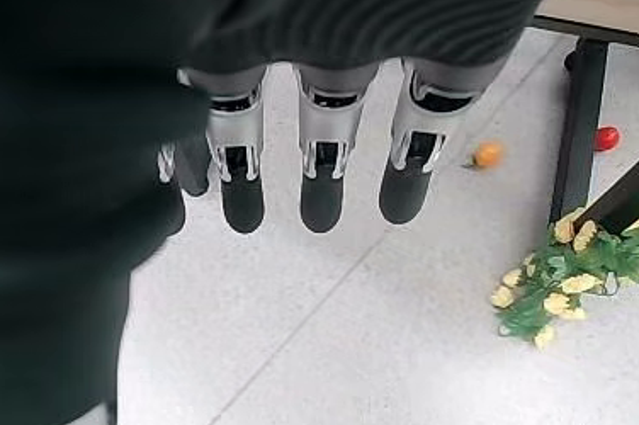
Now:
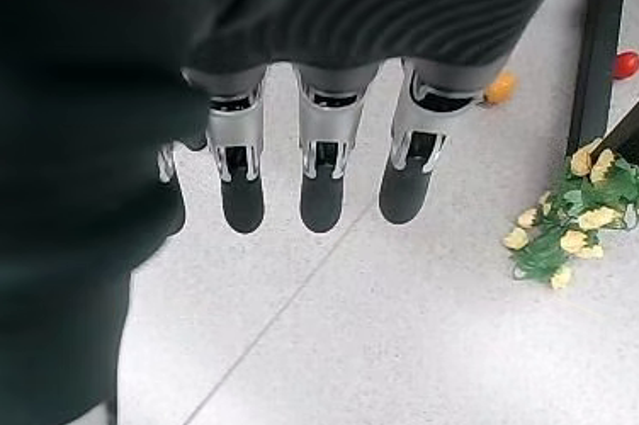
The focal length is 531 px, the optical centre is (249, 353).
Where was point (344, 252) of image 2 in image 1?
[336, 301]
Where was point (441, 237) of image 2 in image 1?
[429, 291]
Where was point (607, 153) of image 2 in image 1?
[589, 225]
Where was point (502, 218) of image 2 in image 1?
[489, 276]
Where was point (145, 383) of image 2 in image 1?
[133, 423]
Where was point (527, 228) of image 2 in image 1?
[512, 288]
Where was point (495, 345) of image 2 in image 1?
[480, 400]
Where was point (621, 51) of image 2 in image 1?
[601, 126]
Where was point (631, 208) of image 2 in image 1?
[612, 276]
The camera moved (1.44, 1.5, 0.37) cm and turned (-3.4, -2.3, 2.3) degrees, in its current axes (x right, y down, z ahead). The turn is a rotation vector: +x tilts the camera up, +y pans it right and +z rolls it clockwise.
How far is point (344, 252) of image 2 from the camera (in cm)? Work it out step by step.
Same point in image 1: (336, 301)
Lens distortion: small
Without the rotation = (336, 301) rotated by (3.4, 2.3, -2.3) degrees = (356, 265)
Disparity in y = 265 - 252 = 13 px
Pixels from centre = 265 - 353 = -88 px
Depth = (focal length * move down - pixels from centre * move ahead) / disparity = (531 * 1.5 - (-88) * 0.37) / 13 = (796.5 - (-32.56)) / 13 = 829.06 / 13 = 63.8 cm
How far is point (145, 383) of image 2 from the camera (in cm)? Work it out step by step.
Same point in image 1: (133, 423)
Lens distortion: small
Without the rotation = (133, 423) rotated by (3.4, 2.3, -2.3) degrees = (158, 395)
Disparity in x = 158 - 145 = 13 px
Pixels from centre = 158 - 249 = -91 px
Depth = (focal length * move right - pixels from centre * move ahead) / disparity = (531 * 1.44 - (-91) * 0.37) / 13 = (764.64 - (-33.67)) / 13 = 798.31 / 13 = 61.4 cm
